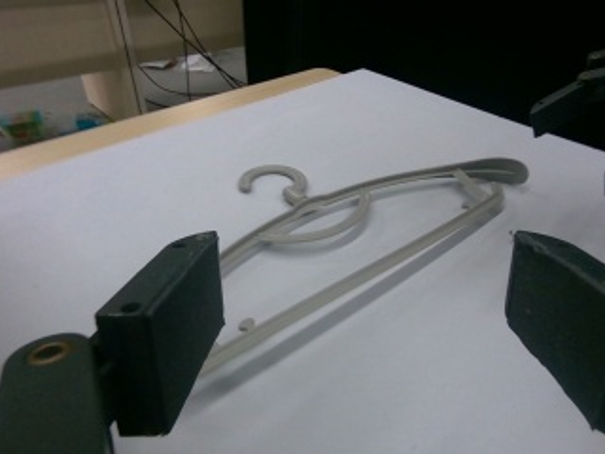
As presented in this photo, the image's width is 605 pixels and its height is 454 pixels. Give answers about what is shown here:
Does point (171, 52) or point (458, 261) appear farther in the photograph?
point (171, 52)

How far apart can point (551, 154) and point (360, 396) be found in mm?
407

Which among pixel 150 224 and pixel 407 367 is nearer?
pixel 407 367

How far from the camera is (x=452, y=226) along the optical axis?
1.137ft

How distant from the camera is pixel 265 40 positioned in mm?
1513

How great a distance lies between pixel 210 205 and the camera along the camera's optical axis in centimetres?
37.9

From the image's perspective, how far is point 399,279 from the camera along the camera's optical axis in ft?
1.022

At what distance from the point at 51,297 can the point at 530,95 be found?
984 millimetres

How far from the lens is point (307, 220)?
365mm

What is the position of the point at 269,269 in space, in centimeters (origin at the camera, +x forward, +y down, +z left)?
(31.5, 3.2, 2.4)

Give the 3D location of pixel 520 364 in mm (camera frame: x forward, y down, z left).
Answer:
(253, 89, -141)

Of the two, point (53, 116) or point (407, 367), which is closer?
point (407, 367)

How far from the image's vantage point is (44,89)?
2.273 m

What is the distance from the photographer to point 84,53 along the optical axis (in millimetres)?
1540

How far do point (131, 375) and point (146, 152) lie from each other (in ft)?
1.370

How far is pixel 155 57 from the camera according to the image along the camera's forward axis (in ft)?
5.502

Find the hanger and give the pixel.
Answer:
(358, 275)

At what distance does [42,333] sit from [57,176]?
0.195 metres
